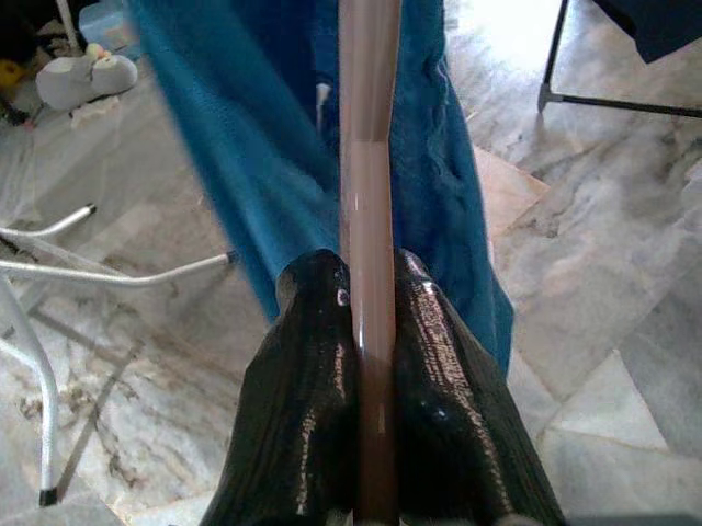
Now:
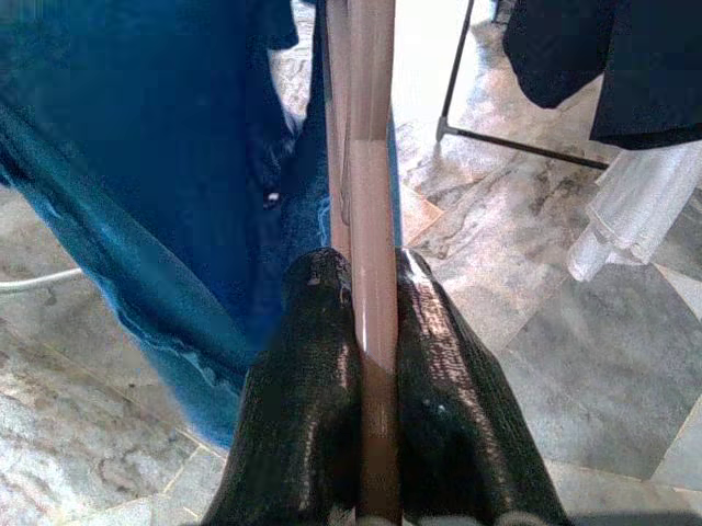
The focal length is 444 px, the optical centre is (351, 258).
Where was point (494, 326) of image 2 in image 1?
[617, 308]
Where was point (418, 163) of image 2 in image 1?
[519, 137]
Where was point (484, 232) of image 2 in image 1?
[599, 207]
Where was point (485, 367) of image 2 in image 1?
on the gripper
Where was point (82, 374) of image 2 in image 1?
[205, 360]
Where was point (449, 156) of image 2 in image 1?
[553, 126]
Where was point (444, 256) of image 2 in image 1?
[555, 235]
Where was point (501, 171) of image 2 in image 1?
[617, 137]
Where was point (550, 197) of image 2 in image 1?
[679, 161]
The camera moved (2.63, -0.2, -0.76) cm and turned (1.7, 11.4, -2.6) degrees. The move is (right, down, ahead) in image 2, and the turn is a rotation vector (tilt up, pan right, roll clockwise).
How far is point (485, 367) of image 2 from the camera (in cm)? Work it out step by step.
In image 1: it moves with the camera, so can't triangulate
Depth ≈ 6.1 cm
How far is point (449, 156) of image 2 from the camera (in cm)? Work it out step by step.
In image 1: (553, 126)
Lens distortion: small
With the camera's turn undone = (553, 126) rotated by (-1.7, -11.4, 2.6) degrees = (458, 155)
Parallax in x = 458 − 449 = 9 px, too small to triangulate
Depth ≈ 119.1 cm
